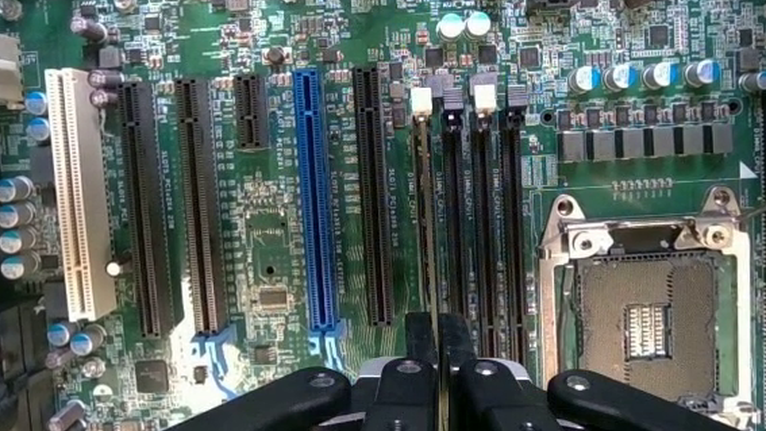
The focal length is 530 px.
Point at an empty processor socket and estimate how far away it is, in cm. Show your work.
Pixel: (645, 322)
Edge pixels: (578, 328), (713, 328)
Span in the image = 713 - 578 = 135 px
Actual span ≈ 5.0 cm
Depth = focal length * actual span / span in the image = 530 * 5.0 / 135 = 19.6 cm
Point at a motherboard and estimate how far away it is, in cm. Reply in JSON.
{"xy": [274, 216], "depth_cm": 19.4}
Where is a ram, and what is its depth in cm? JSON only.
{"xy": [426, 215], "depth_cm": 18.9}
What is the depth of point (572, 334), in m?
0.193
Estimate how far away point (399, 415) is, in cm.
9.0
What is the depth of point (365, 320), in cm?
19.6
